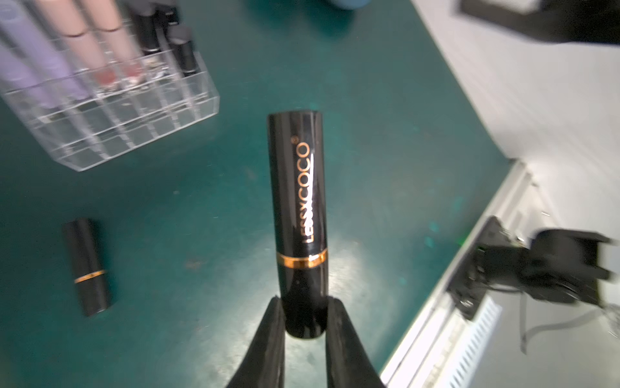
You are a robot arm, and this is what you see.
**Question:** depth check: the organizer at (111, 147) vs the glossy black lipstick at (298, 218), which is farther
Options: the organizer | the glossy black lipstick
**Answer:** the organizer

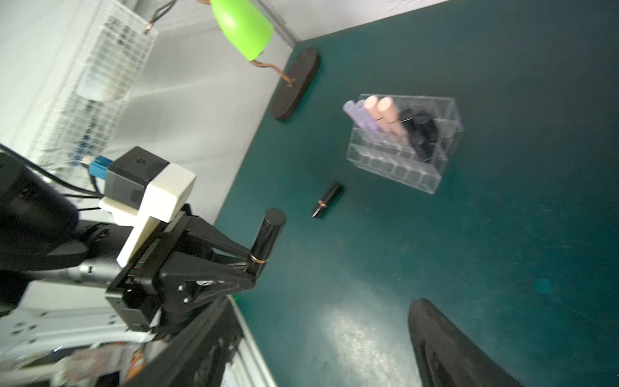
**Question:** depth check: the spot at pixel (558, 275) vs the mat at (361, 252), which is farther
Options: the mat at (361, 252) | the spot at pixel (558, 275)
**Answer:** the mat at (361, 252)

